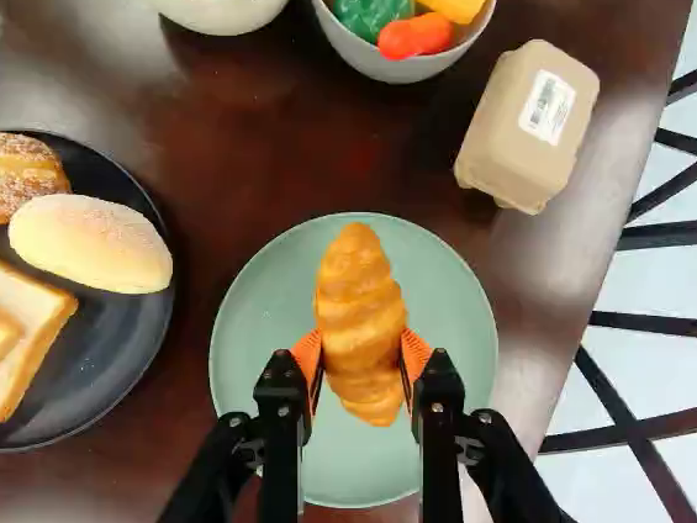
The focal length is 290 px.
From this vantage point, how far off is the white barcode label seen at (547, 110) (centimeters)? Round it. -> Approximately 25 centimeters.
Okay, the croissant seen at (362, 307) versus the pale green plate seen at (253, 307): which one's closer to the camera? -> The croissant.
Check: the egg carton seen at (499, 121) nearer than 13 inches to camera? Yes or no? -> Yes.
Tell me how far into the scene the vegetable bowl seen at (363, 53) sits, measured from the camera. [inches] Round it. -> Approximately 10 inches.
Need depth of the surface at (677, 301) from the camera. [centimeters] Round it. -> Approximately 111 centimeters.
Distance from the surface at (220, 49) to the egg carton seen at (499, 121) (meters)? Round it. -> Approximately 0.27 meters.
